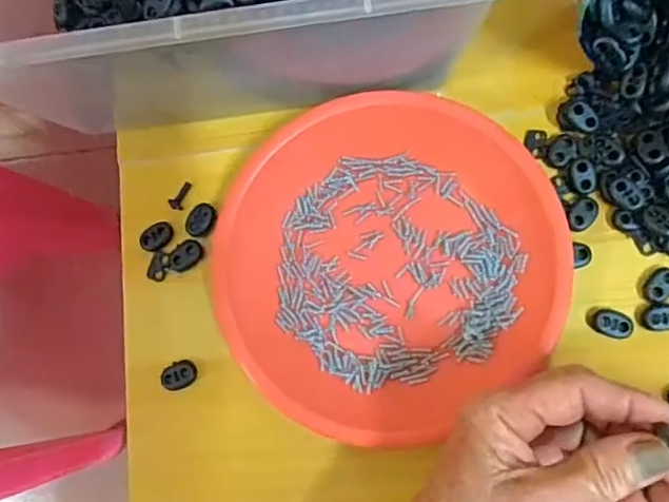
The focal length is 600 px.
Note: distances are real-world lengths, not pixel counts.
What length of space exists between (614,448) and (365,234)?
0.175 m

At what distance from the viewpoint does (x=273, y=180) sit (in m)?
0.362

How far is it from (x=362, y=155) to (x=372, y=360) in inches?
4.84

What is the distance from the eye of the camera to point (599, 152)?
0.351 metres

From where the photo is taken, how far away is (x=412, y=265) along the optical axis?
1.168ft

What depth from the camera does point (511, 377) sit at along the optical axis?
0.326 metres

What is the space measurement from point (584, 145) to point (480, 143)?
6.4 centimetres

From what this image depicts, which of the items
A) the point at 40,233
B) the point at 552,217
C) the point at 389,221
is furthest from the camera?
the point at 40,233

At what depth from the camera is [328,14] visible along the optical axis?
234mm

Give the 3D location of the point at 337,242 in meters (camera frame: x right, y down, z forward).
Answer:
(0.002, -0.005, 0.363)

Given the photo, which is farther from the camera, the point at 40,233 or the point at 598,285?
the point at 40,233

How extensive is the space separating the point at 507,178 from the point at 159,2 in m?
0.222

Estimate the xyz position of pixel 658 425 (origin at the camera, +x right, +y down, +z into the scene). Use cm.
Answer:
(13.8, 7.4, 25.7)

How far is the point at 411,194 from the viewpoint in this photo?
0.362m

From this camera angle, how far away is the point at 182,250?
1.221 ft

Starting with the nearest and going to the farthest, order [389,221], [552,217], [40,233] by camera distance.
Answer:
[552,217]
[389,221]
[40,233]

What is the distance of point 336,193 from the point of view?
36.7 centimetres

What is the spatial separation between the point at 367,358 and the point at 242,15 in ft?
0.652

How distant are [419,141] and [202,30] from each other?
0.527 ft

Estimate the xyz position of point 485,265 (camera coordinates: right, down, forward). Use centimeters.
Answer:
(8.8, 0.8, 35.1)

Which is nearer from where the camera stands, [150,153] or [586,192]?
[586,192]

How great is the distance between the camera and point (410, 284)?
355 millimetres

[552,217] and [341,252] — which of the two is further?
[341,252]
